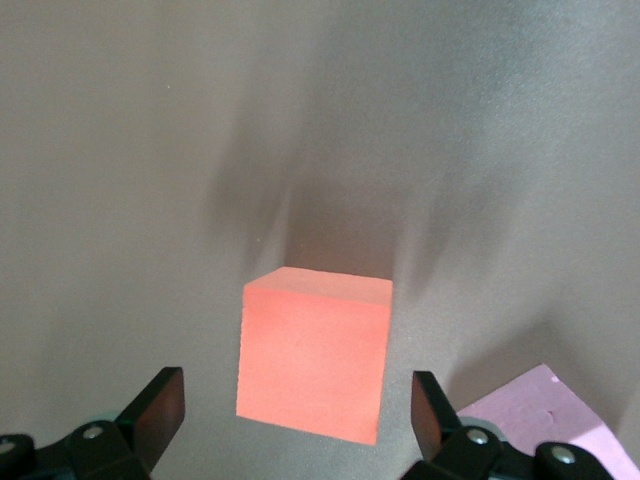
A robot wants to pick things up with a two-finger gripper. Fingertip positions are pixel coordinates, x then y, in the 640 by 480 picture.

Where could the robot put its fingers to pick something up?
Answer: [[253, 275], [406, 336]]

